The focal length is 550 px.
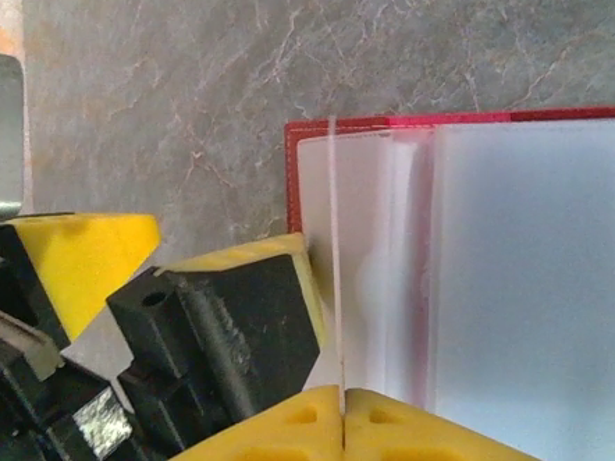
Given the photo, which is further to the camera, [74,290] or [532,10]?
[74,290]

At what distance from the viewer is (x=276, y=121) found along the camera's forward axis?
0.726 feet

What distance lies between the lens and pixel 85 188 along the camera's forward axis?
0.461 meters

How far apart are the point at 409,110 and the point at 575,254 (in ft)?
0.234

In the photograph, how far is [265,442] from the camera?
0.243 ft

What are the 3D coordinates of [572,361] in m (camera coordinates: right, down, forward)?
(0.056, 0.028, 0.111)

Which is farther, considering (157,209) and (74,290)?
(157,209)

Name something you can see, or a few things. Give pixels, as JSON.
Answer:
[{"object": "credit card", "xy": [336, 256]}]

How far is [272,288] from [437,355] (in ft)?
0.165

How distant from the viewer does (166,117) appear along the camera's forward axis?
1.028 feet

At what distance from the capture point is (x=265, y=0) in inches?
8.73

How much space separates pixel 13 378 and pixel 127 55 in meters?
0.275

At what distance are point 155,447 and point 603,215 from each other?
12.6 centimetres

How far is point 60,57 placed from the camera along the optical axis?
50.5 centimetres

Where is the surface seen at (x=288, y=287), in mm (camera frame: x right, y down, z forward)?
(-5, 17, 162)

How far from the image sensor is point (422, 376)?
0.138 metres

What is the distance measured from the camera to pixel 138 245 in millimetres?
258

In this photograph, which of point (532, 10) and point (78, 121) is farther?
point (78, 121)
